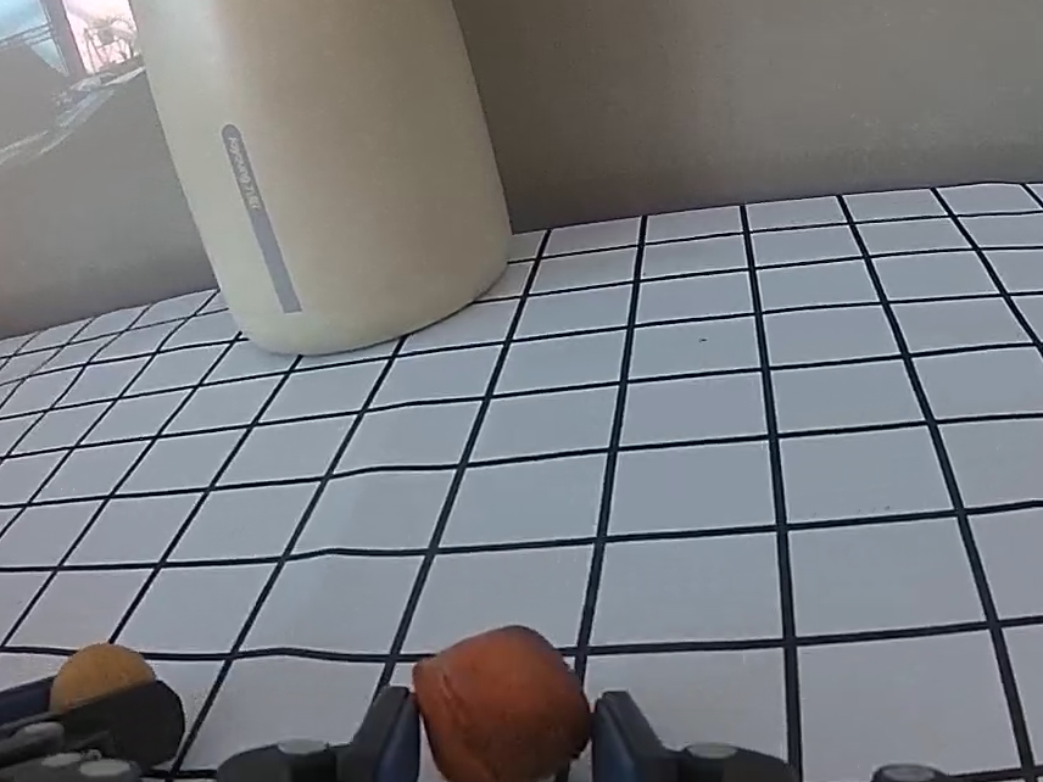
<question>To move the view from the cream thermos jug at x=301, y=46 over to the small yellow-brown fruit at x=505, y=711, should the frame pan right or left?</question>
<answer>right</answer>
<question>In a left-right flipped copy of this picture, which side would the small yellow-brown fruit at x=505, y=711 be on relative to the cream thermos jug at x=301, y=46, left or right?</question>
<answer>left</answer>
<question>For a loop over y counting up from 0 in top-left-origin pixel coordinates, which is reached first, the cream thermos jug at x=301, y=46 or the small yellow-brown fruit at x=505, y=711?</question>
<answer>the cream thermos jug</answer>
